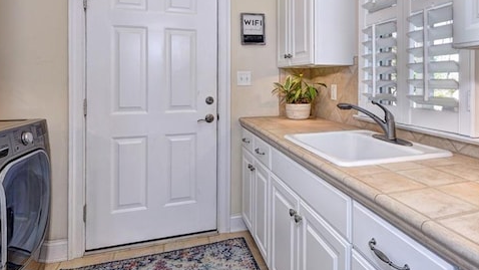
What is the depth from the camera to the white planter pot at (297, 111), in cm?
235.2
